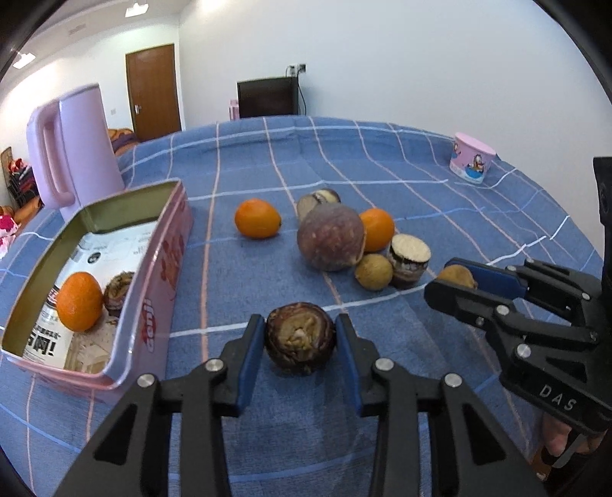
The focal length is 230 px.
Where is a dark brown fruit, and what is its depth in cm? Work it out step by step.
Pixel: (332, 233)
Edge pixels: (297, 237), (365, 237)
Apparent span = 365 - 297 = 68 px
True span ≈ 4.6 cm
Distance from the camera = focal length × true span / apparent span = 230 × 4.6 / 68 = 15.6 cm
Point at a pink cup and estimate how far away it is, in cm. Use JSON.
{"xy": [470, 159], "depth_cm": 34.6}
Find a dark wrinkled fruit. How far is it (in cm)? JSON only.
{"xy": [300, 333], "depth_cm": 10.6}
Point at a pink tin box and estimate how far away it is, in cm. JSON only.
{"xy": [149, 302], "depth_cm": 11.3}
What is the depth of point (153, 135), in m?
3.06
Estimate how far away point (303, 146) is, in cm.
37.7
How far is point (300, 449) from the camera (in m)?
0.09
